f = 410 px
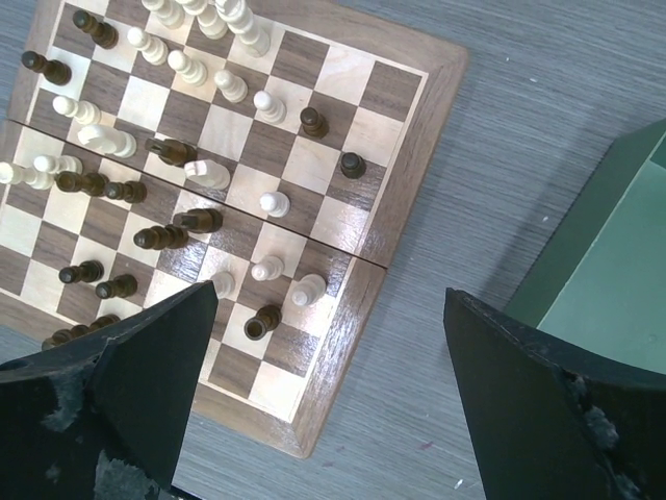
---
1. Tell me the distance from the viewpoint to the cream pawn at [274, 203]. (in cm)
Around 23.6 centimetres.
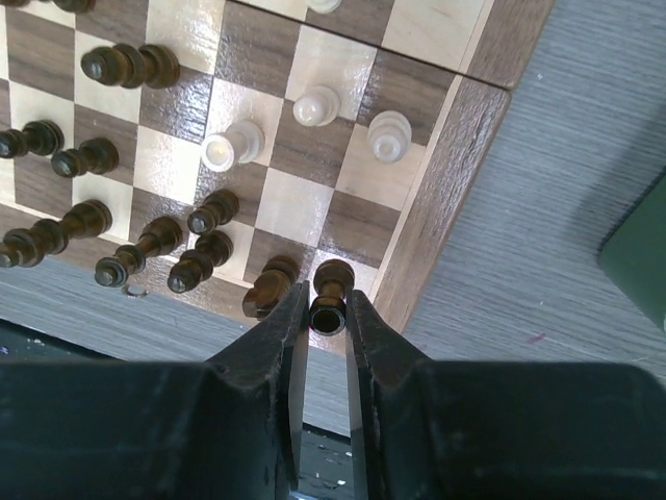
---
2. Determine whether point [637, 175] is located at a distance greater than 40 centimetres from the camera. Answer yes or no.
No.
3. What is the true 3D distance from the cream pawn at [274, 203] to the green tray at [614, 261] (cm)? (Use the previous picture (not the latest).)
Around 22.1 centimetres.
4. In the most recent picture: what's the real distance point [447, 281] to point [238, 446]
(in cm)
Around 17.7 centimetres.
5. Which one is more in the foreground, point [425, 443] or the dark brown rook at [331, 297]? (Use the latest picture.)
Point [425, 443].
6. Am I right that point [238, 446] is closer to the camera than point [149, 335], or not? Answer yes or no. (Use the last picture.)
Yes.
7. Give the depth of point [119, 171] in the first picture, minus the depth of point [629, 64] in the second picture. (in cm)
10.8 centimetres.
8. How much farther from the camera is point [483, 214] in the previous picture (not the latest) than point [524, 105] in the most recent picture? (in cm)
9.5 centimetres.
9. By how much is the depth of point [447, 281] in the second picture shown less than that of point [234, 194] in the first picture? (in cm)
5.1 centimetres.
